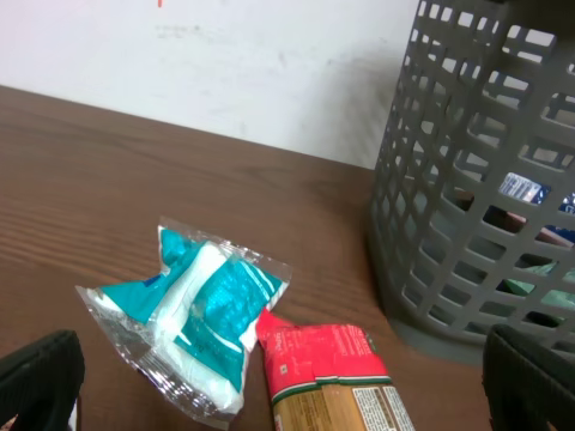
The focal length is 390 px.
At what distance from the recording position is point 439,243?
26.6 cm

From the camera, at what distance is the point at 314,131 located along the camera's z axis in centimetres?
59.4

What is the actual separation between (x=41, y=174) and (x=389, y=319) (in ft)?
1.266

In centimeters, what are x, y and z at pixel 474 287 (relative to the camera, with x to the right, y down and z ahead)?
(12.4, 4.8, 26.3)

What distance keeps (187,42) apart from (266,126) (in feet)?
0.530

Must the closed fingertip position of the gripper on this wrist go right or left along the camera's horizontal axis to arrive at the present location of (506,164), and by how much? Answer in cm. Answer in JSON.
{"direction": "right", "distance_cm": 12.5}

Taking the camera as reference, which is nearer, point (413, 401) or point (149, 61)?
point (413, 401)

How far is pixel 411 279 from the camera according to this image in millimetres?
296

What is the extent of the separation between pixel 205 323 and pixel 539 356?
0.197 m

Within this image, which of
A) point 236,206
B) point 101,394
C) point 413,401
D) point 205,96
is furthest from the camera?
point 205,96

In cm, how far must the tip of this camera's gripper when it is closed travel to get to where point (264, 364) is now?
18.7

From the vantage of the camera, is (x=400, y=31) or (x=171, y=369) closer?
(x=171, y=369)

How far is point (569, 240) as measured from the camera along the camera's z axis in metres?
0.240

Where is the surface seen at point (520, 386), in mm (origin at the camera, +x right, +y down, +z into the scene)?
(41, 30, 71)

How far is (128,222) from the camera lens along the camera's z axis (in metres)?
0.375

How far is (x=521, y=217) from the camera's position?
240mm

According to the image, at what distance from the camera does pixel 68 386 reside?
7.4 cm

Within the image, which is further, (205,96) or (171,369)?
(205,96)

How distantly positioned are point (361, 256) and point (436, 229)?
0.516ft

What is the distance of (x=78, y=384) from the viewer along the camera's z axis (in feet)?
0.255

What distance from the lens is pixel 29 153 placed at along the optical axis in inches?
17.09

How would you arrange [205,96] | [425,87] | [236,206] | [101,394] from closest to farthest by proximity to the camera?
[101,394]
[425,87]
[236,206]
[205,96]

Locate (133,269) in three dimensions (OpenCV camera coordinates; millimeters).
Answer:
(-131, 46, 324)

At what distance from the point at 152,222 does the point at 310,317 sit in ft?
0.598

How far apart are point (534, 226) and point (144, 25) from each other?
52.3cm

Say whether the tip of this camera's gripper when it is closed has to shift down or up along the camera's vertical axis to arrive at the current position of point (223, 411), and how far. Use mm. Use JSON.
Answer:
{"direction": "down", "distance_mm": 72}

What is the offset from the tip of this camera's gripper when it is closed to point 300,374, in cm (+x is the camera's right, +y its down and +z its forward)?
(1.4, 6.5, 14.8)
